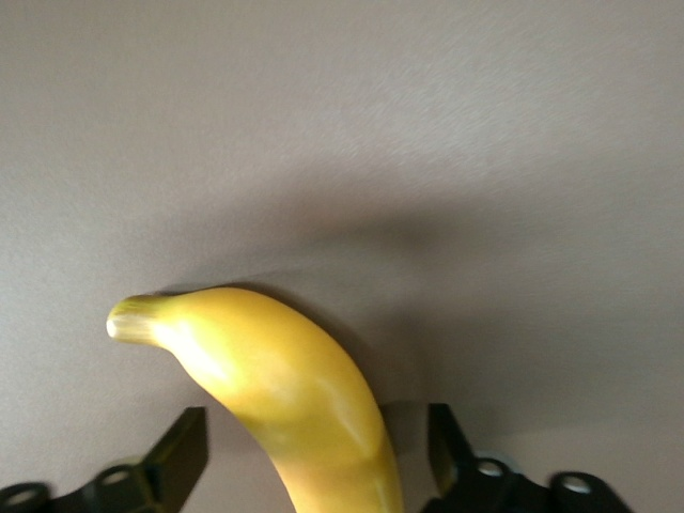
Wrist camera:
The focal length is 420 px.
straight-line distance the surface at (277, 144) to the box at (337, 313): not visible
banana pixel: (290, 395)
